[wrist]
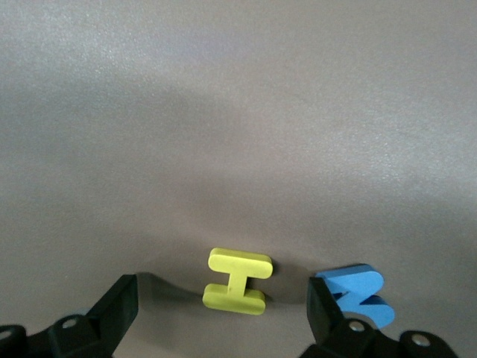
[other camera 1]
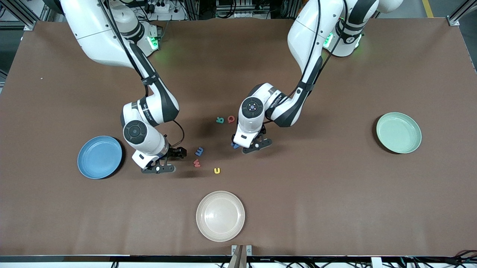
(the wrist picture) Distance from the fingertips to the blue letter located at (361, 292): 74 mm.
